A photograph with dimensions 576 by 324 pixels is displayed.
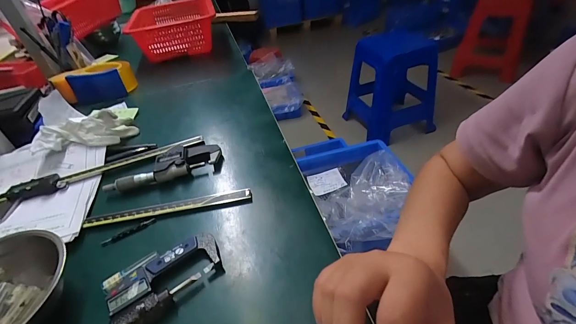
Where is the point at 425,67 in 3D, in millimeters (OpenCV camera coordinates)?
(675, -463, 1451)

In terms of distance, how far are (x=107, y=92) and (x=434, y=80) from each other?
4.763ft

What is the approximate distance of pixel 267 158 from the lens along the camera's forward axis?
1.409 feet

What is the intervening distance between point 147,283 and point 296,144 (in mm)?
1562

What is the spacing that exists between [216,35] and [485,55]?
152.3 centimetres

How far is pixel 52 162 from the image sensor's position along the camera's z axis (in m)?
0.442

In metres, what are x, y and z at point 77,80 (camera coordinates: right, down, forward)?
(-0.412, -0.160, 0.577)

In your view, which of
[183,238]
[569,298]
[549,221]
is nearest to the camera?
[569,298]

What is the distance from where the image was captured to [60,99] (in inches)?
20.54

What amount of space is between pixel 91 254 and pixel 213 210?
0.463ft

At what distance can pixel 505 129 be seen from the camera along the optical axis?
0.261m

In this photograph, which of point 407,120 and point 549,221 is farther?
point 407,120

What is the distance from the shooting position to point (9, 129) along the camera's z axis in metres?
0.463

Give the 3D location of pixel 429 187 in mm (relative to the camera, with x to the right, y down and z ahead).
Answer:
(156, 28, 324)

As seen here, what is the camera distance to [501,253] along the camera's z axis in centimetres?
47.1

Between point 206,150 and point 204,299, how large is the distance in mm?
216

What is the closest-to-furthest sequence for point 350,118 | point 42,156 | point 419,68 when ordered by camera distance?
point 42,156 < point 419,68 < point 350,118

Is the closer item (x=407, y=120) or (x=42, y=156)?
(x=42, y=156)

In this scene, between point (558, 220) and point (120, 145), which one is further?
point (120, 145)

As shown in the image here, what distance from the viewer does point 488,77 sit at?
166.1 centimetres

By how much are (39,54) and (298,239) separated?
0.659m

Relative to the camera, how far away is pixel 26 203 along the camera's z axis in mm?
386

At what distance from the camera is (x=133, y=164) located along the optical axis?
17.06 inches
